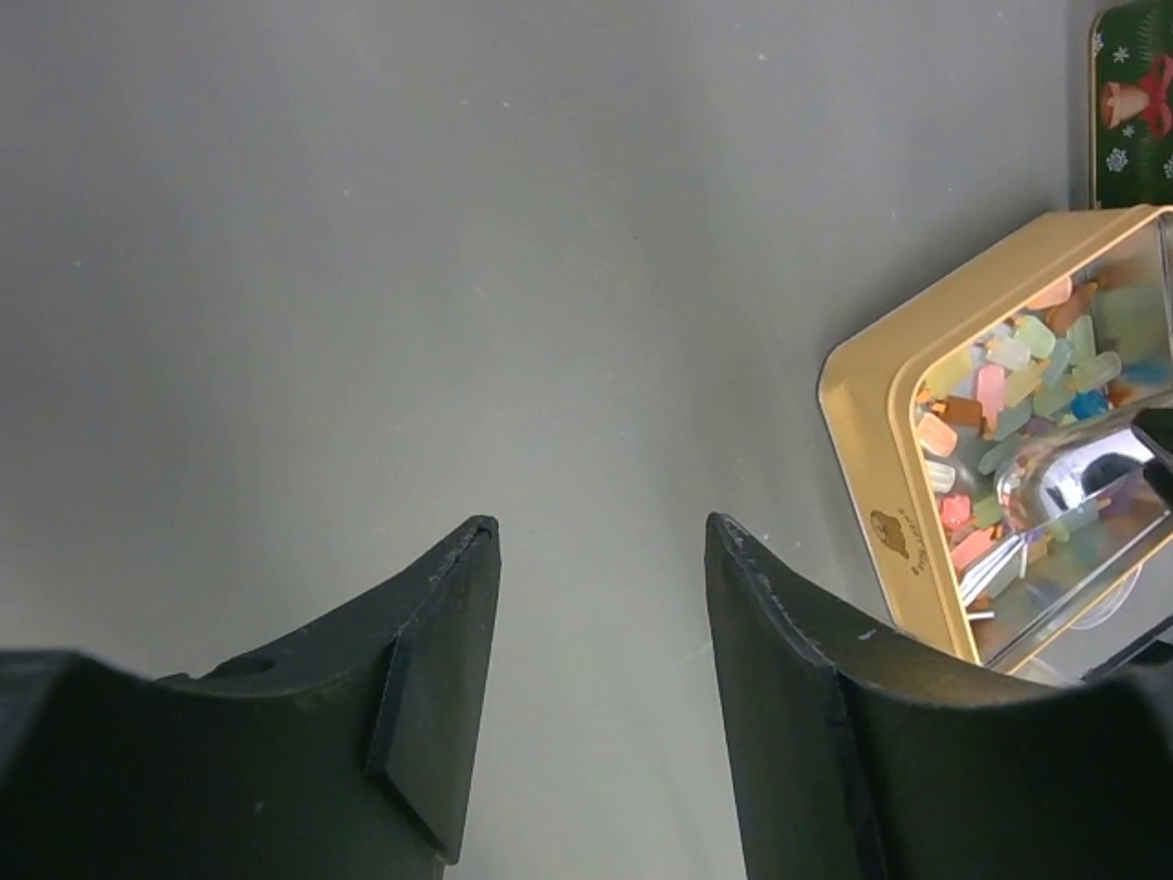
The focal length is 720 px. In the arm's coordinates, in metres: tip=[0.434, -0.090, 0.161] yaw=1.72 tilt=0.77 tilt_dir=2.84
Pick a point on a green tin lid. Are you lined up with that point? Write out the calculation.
Green tin lid: at (1135, 92)
Going straight down, the gripper lands at: (464, 427)
Offset right in the image ≈ 0.333 m
Offset up in the image ≈ 0.147 m
Image right, in the arm's axes = (cos(yaw), sin(yaw)) = (cos(1.72), sin(1.72)) = (-0.149, 0.989)
Image up, in the arm's axes = (-sin(yaw), cos(yaw)) = (-0.989, -0.149)
Move = offset right × image right + offset up × image up = 0.333 × (-0.149, 0.989) + 0.147 × (-0.989, -0.149) = (-0.195, 0.307) m
Target = tip + move = (0.434, -0.090) + (-0.195, 0.307) = (0.239, 0.217) m
Length of the move = √((-0.195)² + 0.307²) = 0.364 m
Lined up (within 0.02 m)? 0.364 ≥ 0.02, so no
